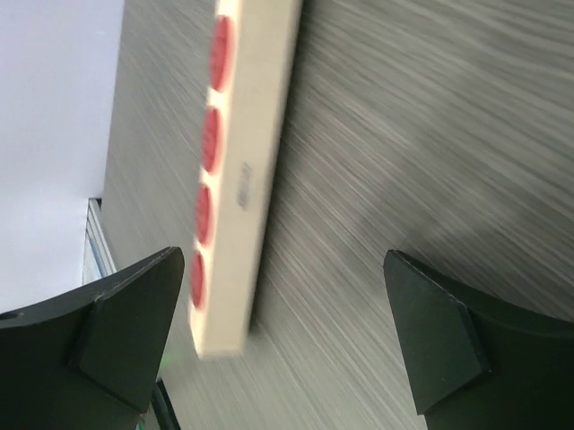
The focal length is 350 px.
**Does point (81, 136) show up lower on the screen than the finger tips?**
no

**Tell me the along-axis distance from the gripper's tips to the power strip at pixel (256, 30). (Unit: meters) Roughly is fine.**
approx. 0.09 metres

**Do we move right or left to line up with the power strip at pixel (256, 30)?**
left

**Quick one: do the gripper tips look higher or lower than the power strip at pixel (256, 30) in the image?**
lower

